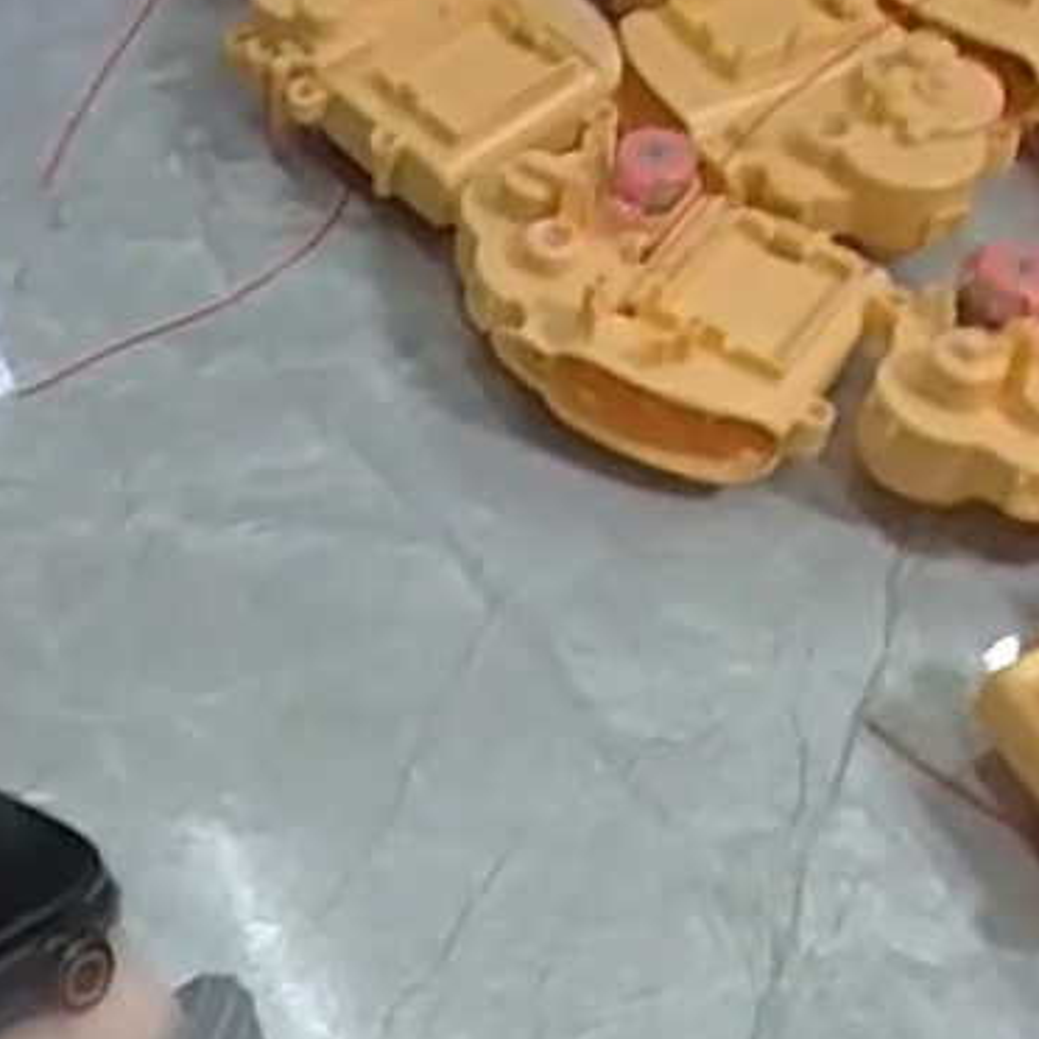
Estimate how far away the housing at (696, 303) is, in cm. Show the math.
Endpoints: (464, 189), (828, 432)
True size ≈ 10.3 cm
Size in the image = sqrt((828 - 464)^2 + (432 - 189)^2) = 438 px
Focal length ≈ 1670 px
Depth = focal length * true size / size in the image = 1670 * 10.3 / 438 = 39.3 cm
